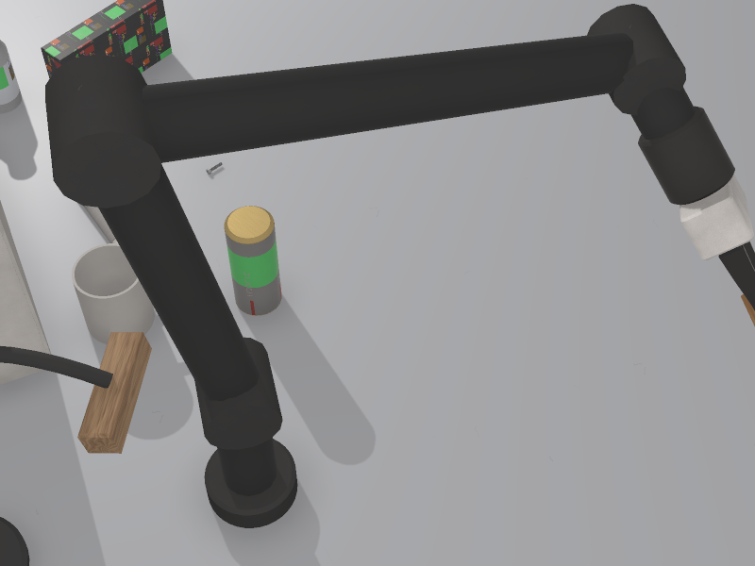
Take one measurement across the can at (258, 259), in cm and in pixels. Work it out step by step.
Real size ≈ 5.0 cm
Opposite edges: (230, 264), (277, 257)
Size in pixels = √((277 − 230)² + (264 − 257)²) = 48 px
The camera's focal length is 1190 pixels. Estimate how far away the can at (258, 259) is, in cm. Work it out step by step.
Distance from the camera = focal length × real size / size in pixels = 1190 × 5.0 / 48 = 124.0 cm
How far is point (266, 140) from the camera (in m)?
0.85
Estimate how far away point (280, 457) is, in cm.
119.2
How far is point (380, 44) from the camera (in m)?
1.63
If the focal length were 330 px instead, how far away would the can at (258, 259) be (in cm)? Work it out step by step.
Distance from the camera = focal length × real size / size in pixels = 330 × 5.0 / 48 = 34.4 cm
